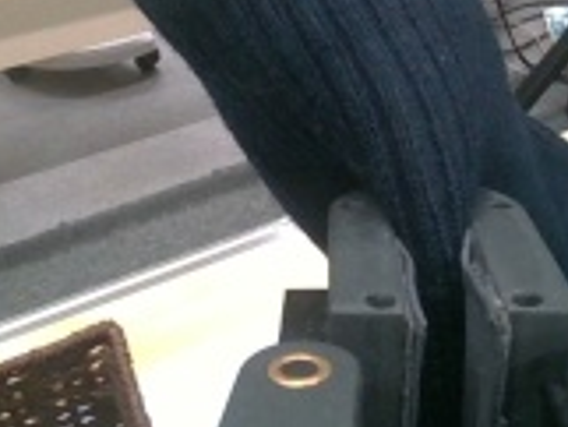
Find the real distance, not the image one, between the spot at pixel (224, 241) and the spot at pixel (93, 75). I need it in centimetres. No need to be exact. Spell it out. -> seventy-five centimetres
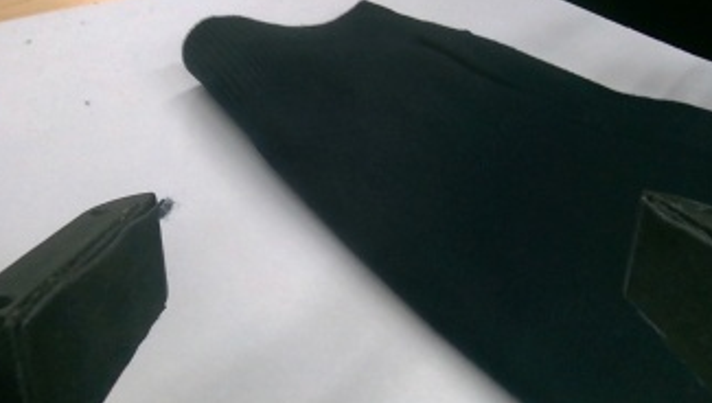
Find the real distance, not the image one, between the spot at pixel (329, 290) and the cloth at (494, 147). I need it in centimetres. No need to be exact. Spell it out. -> thirteen centimetres
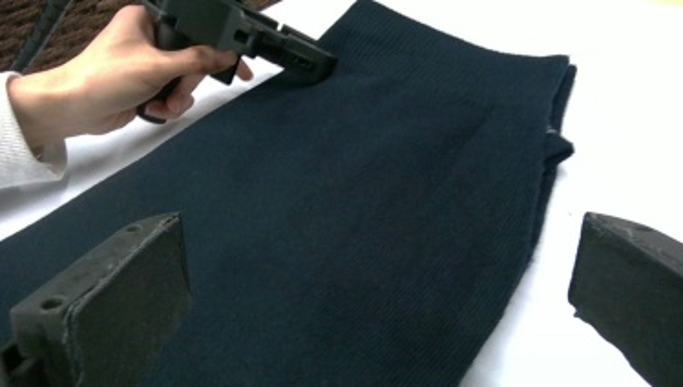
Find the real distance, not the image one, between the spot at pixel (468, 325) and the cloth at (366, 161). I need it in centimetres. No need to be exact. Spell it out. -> eleven centimetres
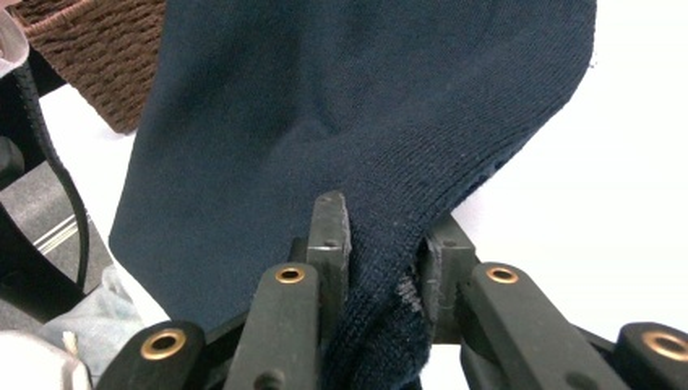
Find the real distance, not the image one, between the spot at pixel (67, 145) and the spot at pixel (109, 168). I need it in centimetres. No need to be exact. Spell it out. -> nine centimetres
